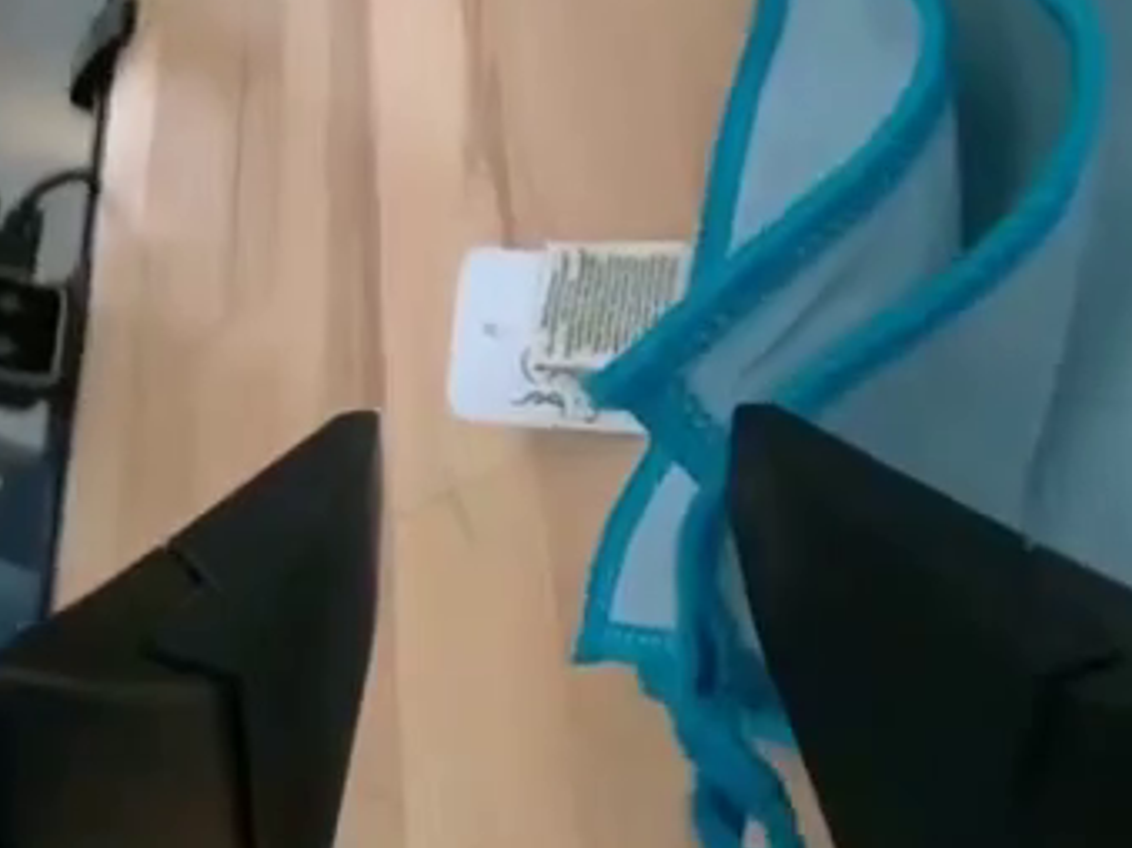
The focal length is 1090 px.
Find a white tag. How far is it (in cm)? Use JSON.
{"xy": [559, 305], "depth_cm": 22.4}
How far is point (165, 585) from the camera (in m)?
0.069
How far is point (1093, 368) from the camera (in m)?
0.142
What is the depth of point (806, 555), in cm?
8.7
